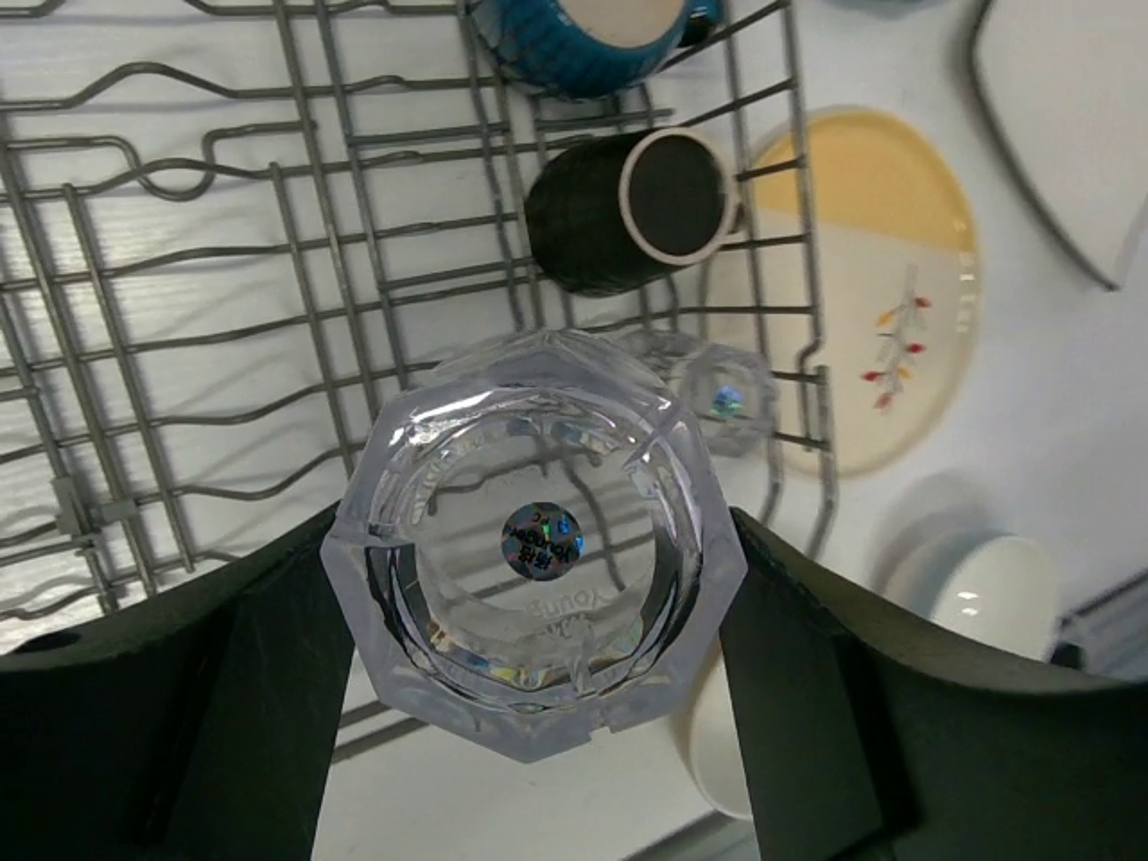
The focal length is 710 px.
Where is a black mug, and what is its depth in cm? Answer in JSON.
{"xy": [635, 207], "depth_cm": 25.1}
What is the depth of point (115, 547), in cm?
27.4
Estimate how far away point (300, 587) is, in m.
0.108
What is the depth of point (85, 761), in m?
0.061
